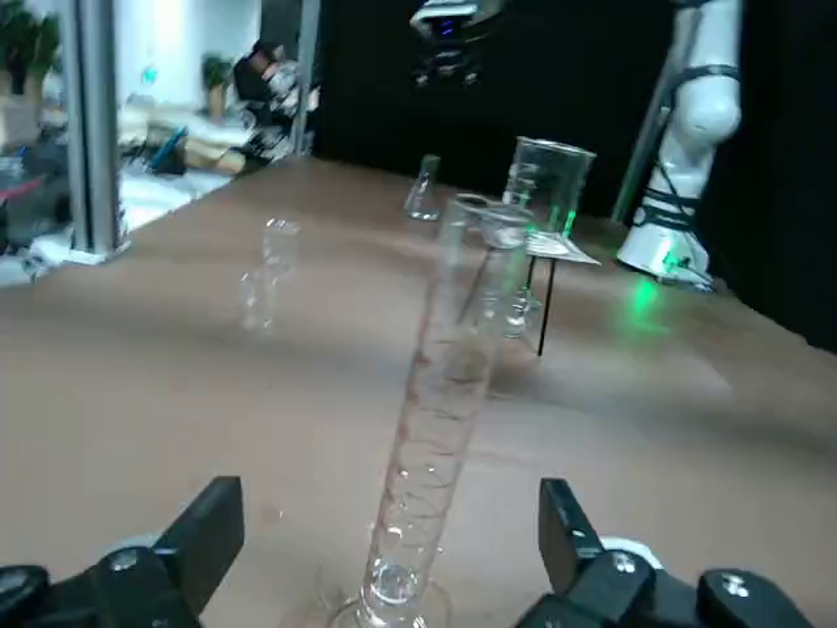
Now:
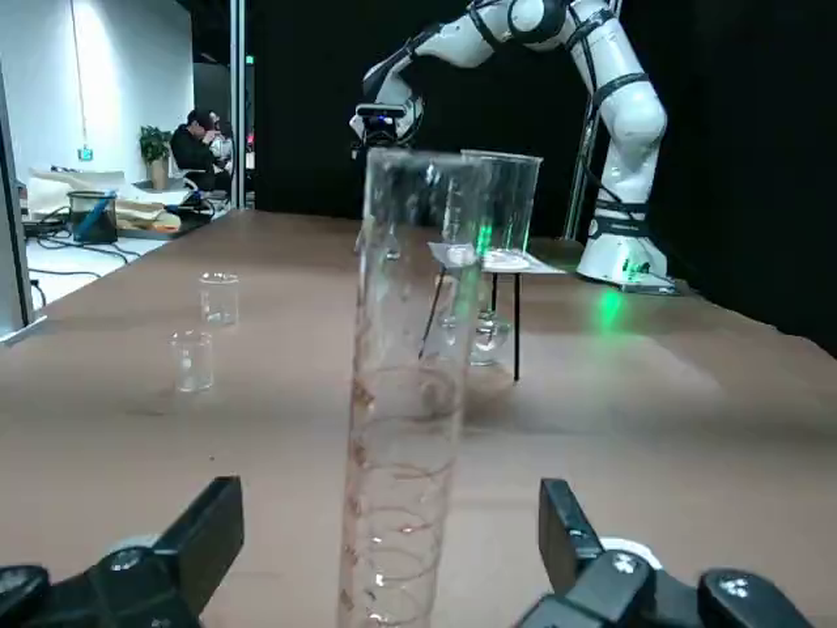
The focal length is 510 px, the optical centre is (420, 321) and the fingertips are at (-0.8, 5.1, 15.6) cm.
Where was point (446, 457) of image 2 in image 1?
[470, 415]
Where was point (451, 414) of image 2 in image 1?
[479, 380]
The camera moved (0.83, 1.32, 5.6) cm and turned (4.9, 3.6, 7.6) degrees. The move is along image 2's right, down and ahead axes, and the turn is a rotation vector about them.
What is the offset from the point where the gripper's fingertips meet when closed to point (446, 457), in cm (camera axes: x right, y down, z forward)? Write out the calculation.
Same point in image 1: (470, 415)
Lens distortion: small
Corrected for the turn = (470, 415) rotated by (-4.9, -3.6, -7.6) degrees = (454, 455)
Parallax in x = 454 − 446 = 8 px, too small to triangulate
Depth ≈ 14.1 cm
Right of the camera = (x − centre x) × depth ÷ focal length = (446 − 420) × 14.1 ÷ 510 = 0.7 cm
Down from the camera = (y − centre y) × depth ÷ focal length = (457 − 321) × 14.1 ÷ 510 = 3.8 cm
Offset = (right, down, depth) − fingertips = (0.7, 3.8, 14.1) − (-0.8, 5.1, 15.6) = (1.5, -1.3, -1.5) cm
Would closing now pinch that exact spot? maybe
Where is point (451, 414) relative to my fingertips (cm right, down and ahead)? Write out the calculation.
Same point in image 1: (479, 380)
Lens distortion: small
Corrected for the turn = (479, 380) rotated by (-4.9, -3.6, -7.6) degrees = (458, 418)
Parallax in x = 458 − 451 = 7 px, too small to triangulate
Depth ≈ 13.7 cm
Right of the camera = (x − centre x) × depth ÷ focal length = (451 − 420) × 13.7 ÷ 510 = 0.8 cm
Down from the camera = (y − centre y) × depth ÷ focal length = (414 − 321) × 13.7 ÷ 510 = 2.5 cm
Offset = (right, down, depth) − fingertips = (0.8, 2.5, 13.7) − (-0.8, 5.1, 15.6) = (1.6, -2.6, -1.9) cm
Would closing now pinch that exact spot? no
